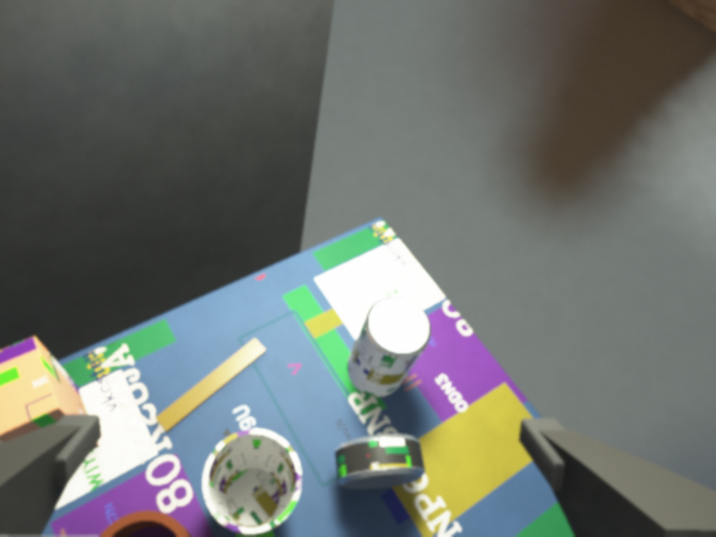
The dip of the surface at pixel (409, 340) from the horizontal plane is 0 deg.
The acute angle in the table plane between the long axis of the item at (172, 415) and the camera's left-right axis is 47 deg.
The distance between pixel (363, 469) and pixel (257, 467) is 5 inches.
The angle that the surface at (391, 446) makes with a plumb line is 85 deg.
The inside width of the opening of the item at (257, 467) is 3 inches.
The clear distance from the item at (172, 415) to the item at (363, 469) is 6 inches.
